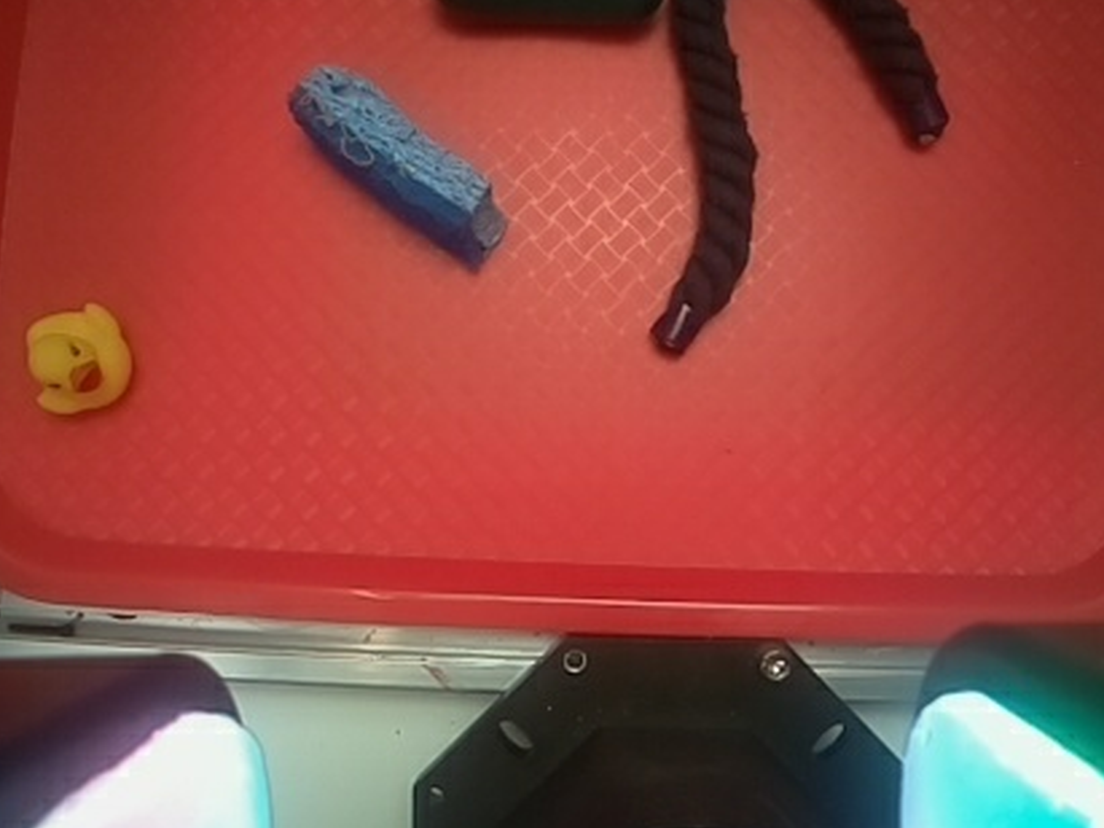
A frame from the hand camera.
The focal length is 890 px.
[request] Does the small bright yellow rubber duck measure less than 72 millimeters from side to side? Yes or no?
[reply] Yes
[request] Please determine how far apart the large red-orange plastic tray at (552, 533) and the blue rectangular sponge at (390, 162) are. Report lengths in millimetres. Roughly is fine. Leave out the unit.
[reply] 123
